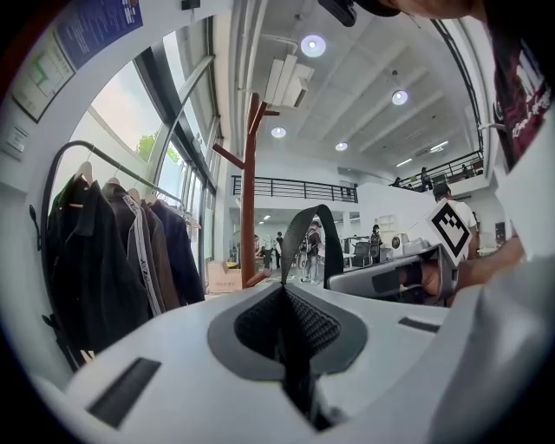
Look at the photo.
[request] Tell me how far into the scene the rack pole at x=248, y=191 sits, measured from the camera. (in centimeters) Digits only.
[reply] 29.6
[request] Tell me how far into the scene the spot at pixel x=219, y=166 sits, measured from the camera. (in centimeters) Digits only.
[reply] 371.1
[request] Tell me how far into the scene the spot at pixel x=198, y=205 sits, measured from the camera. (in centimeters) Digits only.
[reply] 239.3
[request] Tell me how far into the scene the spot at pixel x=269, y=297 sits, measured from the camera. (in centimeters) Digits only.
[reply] 8.5
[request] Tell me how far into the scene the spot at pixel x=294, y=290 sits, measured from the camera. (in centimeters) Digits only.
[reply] 9.0
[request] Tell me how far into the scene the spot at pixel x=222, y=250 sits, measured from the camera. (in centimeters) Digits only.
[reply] 342.9
